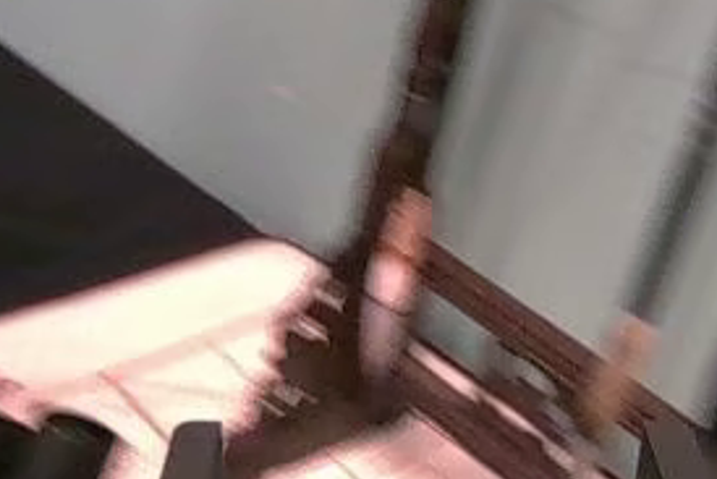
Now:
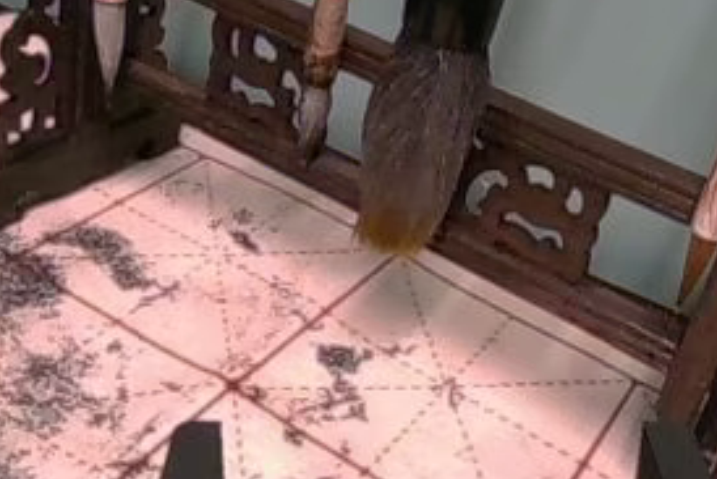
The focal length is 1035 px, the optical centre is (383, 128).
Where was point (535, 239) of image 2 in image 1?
out of view
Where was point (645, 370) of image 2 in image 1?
out of view
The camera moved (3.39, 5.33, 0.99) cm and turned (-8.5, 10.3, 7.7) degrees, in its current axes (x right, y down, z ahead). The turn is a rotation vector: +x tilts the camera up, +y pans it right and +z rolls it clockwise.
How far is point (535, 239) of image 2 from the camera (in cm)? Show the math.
Match in image 1: out of view, so can't triangulate
Depth by eye ≈ 30.1 cm
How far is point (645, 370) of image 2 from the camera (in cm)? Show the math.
Match in image 1: out of view, so can't triangulate
Depth by eye ≈ 36.2 cm
